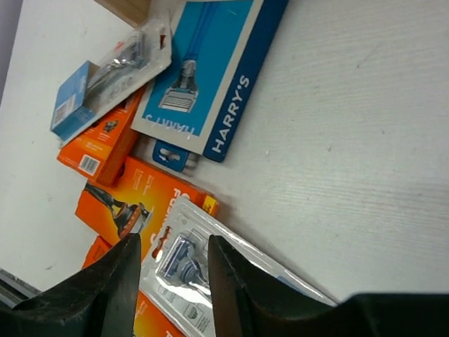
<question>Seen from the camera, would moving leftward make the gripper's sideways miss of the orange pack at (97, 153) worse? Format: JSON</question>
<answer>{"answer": "no"}</answer>
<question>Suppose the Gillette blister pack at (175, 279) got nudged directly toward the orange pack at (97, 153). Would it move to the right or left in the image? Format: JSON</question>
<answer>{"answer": "left"}</answer>
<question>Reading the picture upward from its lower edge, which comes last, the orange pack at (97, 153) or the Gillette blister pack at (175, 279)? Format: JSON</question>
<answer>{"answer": "the orange pack"}</answer>
